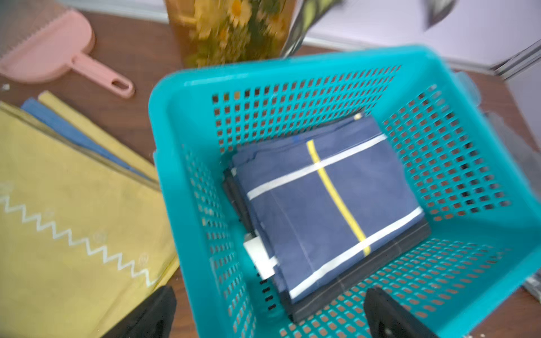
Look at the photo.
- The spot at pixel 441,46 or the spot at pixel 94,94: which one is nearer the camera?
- The spot at pixel 94,94.
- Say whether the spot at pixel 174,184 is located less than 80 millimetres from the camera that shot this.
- No.
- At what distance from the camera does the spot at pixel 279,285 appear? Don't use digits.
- One hundred ninety-three millimetres.
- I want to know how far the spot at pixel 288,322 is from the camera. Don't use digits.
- One hundred ninety-nine millimetres.
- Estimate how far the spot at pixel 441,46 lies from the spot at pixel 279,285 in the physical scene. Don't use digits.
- Five hundred ninety-seven millimetres.
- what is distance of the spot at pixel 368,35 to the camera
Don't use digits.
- Four hundred four millimetres.
